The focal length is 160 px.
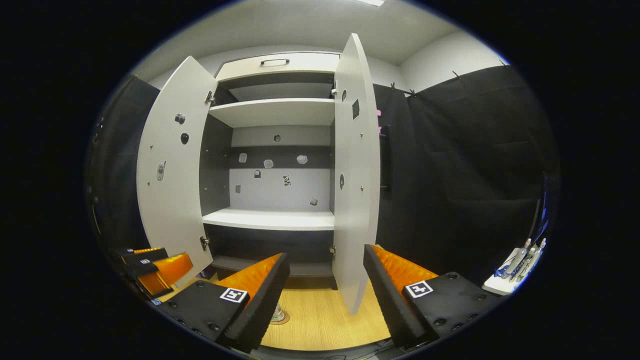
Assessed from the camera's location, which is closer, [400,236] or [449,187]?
[449,187]

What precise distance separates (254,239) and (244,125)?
2.219 ft

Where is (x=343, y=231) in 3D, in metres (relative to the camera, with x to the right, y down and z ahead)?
(0.057, 0.134, 0.375)

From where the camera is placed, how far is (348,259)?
323mm

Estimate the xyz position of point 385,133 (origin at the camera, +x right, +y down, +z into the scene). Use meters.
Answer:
(0.450, -0.397, 0.988)

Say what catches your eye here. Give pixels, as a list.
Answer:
- small white tray [499, 283]

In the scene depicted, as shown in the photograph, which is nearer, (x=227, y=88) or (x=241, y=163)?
(x=227, y=88)

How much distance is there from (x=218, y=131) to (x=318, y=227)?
0.590 meters

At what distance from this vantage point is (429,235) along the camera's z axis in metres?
0.838

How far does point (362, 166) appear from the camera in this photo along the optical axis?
25.8 cm

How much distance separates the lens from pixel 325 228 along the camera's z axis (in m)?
0.458

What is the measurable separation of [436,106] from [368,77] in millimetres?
1065

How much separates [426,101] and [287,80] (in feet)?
3.536

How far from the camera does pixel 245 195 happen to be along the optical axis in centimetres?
72.8

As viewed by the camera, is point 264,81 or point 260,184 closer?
point 264,81

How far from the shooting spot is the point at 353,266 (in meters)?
0.279

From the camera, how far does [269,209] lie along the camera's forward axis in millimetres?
726

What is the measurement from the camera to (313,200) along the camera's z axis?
2.541 ft
